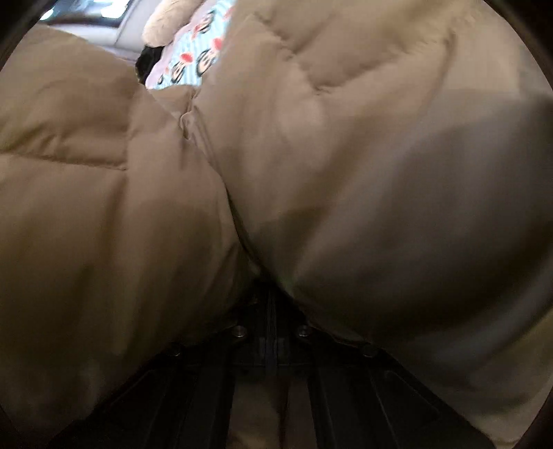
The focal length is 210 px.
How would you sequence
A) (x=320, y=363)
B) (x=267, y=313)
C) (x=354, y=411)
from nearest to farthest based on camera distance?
(x=354, y=411) < (x=320, y=363) < (x=267, y=313)

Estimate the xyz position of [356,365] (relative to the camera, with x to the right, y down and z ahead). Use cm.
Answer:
(3.1, 4.7, 6.3)

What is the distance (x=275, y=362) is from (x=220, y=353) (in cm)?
2.1

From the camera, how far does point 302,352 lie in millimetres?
74

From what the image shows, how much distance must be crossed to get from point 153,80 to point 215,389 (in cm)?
70.2

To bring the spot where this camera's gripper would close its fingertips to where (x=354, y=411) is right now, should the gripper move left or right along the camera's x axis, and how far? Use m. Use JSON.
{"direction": "right", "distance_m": 0.024}

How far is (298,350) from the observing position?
0.075m

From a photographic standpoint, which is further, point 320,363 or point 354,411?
point 320,363

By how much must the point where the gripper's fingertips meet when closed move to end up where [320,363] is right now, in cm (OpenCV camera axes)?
(1.7, 0.9, -6.3)

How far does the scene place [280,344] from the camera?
77 mm

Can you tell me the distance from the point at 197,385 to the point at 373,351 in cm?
6.6

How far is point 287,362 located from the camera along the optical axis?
70 mm

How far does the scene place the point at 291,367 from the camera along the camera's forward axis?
6.9cm

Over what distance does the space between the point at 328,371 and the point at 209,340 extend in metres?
0.048

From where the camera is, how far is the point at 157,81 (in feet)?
1.276

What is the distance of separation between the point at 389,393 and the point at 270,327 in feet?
0.182

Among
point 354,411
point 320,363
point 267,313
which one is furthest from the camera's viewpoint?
point 267,313

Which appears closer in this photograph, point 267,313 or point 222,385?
point 222,385

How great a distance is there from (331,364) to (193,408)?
5.0 centimetres

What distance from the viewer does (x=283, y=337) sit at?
0.263 feet

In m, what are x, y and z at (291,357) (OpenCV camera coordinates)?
(0.008, 0.046, 0.072)

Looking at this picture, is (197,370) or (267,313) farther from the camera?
(267,313)

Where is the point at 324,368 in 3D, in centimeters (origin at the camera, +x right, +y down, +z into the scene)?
(1.9, 4.6, 6.4)

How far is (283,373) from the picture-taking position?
0.069 m

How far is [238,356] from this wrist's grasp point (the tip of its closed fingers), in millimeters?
58

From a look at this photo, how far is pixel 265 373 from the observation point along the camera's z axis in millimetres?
69
